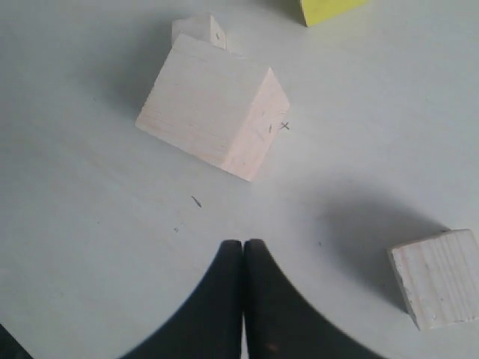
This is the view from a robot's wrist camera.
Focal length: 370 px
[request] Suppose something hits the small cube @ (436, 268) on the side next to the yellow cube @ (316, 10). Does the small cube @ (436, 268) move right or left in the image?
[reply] Right.
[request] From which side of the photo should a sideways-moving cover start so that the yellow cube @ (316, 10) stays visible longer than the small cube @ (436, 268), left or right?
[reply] Right.
